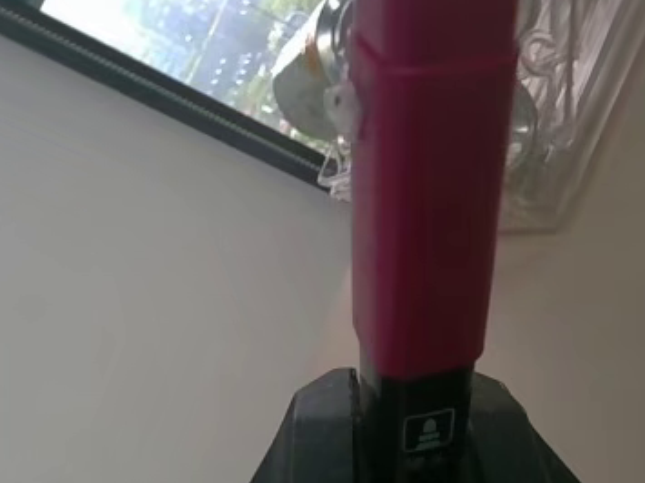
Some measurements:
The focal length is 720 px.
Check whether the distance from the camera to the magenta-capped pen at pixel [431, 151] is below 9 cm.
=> yep
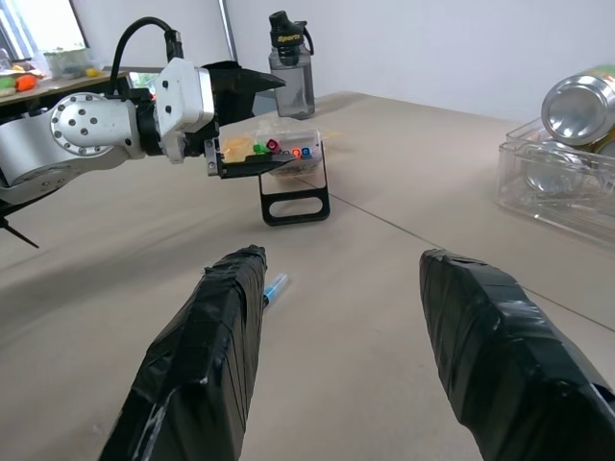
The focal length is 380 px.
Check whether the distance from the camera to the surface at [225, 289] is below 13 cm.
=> yep
